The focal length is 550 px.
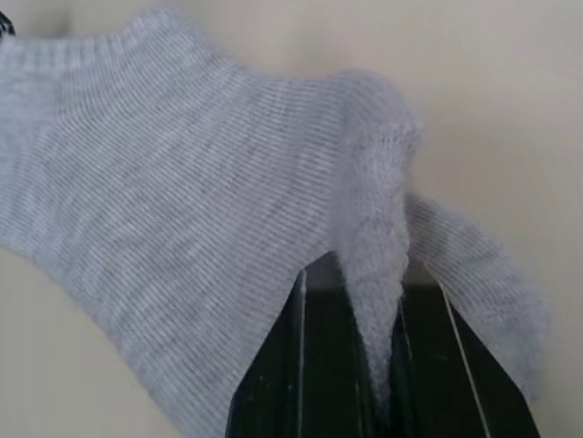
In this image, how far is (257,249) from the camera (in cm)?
10.8

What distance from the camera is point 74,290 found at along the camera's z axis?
0.126 metres

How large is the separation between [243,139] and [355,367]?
0.226 ft

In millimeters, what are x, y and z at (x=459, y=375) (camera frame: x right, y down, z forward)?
(19, 18, 61)

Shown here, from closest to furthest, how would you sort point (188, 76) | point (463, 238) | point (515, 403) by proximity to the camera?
point (515, 403)
point (463, 238)
point (188, 76)

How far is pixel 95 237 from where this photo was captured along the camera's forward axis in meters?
0.125

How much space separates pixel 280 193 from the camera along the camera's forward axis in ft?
0.358

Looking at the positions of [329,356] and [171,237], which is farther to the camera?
[171,237]

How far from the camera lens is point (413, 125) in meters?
0.096

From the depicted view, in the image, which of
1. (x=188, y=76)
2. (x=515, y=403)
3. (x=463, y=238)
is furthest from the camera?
(x=188, y=76)

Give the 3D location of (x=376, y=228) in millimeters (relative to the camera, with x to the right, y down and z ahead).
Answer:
(13, 1, 80)

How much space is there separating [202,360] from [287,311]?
0.132 ft

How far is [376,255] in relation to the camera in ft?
0.248

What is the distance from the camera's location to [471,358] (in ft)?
0.208

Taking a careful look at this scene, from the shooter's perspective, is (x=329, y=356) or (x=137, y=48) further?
(x=137, y=48)

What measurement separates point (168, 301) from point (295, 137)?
0.137 ft

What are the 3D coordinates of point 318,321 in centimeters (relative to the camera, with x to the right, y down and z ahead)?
(0.3, 1.2, 6.7)

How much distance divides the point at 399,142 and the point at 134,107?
0.071 m

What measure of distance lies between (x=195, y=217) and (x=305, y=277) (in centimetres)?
4.8

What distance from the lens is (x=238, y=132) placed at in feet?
0.395

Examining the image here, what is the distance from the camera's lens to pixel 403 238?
0.079 metres
